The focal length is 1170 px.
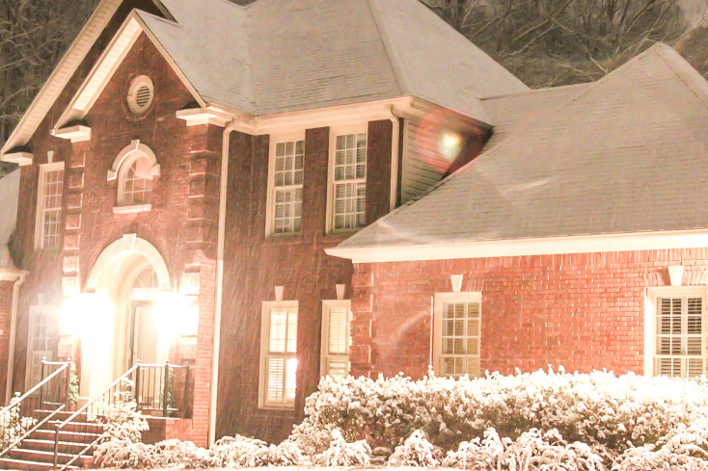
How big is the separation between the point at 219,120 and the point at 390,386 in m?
6.98

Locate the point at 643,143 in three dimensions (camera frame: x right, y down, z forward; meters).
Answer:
(4.95, -1.57, 20.22)

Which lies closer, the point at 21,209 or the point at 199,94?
the point at 199,94

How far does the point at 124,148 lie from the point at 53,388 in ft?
17.6

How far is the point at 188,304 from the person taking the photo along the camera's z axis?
22.5 m

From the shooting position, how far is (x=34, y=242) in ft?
91.0

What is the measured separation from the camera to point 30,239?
27804 millimetres

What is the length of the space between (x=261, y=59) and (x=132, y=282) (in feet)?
18.4

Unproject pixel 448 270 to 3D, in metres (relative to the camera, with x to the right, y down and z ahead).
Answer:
(1.62, 0.60, 20.38)

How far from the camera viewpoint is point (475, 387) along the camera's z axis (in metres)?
18.0

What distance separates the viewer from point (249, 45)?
2630 cm

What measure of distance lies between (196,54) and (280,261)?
4.76 meters

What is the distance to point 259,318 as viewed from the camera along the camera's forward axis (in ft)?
76.5

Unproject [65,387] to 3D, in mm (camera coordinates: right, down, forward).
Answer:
(-6000, 3167, 24216)

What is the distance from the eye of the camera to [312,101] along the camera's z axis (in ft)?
76.4

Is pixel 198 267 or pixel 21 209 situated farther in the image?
pixel 21 209

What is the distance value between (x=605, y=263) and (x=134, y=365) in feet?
32.0

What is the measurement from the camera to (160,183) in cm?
2361

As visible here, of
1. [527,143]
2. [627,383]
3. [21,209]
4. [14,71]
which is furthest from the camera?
[14,71]

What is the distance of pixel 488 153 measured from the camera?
2267 centimetres

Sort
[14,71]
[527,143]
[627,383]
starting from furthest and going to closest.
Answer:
[14,71], [527,143], [627,383]

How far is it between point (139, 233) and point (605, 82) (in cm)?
971

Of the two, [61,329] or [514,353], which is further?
[61,329]
